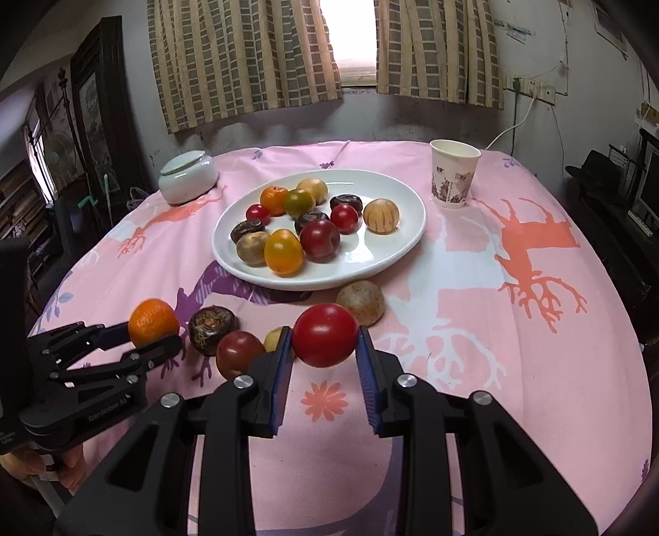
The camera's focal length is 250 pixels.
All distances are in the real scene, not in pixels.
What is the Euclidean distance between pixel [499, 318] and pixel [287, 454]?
About 20 cm
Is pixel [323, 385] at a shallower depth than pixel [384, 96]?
Yes
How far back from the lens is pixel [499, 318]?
About 18 cm
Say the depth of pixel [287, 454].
About 13 cm
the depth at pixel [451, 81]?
About 57 cm
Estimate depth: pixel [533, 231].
About 24 cm
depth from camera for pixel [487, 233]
About 26 cm
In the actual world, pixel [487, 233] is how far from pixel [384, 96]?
About 84 cm
